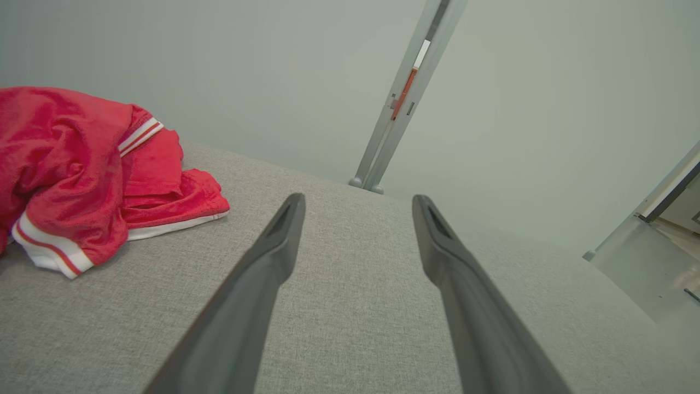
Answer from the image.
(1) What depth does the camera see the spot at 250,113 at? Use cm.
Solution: 69.4
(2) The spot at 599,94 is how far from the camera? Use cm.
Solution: 70.0
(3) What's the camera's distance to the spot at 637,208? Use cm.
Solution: 90.2
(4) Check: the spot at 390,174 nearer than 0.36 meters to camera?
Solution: No
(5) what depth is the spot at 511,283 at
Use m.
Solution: 0.386
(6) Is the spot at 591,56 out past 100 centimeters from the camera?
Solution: No
